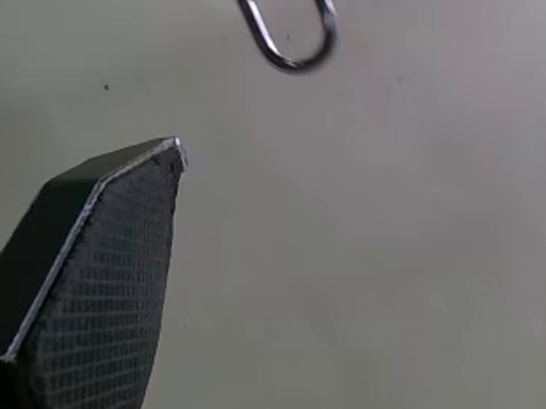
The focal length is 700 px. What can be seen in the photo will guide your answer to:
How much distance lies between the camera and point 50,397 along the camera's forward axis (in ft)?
0.217

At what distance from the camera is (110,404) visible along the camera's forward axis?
77 mm

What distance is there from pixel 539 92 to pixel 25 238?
180mm

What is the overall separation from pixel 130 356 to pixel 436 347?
113 mm

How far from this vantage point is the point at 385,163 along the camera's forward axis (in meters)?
0.195

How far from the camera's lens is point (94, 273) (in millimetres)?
75

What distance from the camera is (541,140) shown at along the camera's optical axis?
20.5 cm

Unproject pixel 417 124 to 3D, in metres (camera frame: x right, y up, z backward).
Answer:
(0.042, 0.023, -0.201)

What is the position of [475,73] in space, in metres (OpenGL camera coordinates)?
(0.063, 0.041, -0.210)

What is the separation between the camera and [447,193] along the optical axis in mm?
195

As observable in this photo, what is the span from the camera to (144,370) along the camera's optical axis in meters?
0.087

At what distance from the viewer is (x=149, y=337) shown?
0.089m

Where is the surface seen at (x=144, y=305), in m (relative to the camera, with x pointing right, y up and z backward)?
(-0.015, -0.012, -0.088)

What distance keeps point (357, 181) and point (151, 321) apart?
4.33 inches

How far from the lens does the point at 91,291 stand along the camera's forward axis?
0.243 feet
